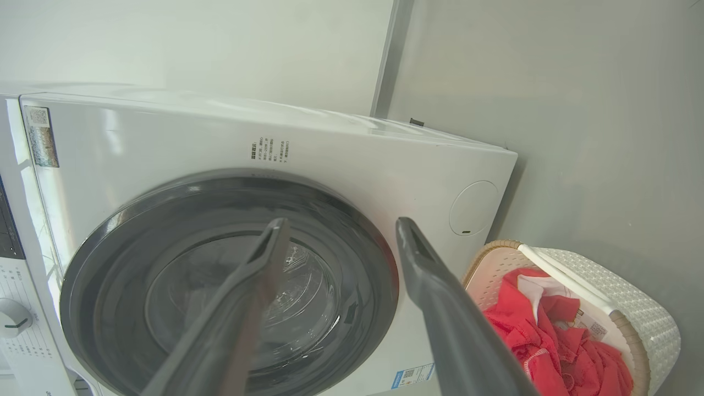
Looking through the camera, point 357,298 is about 473 mm away.
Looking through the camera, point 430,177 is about 451 mm away.
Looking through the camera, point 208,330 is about 66 mm away.
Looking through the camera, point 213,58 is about 753 mm away.
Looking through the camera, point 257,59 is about 787 mm away.
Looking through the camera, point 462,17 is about 653 mm away.
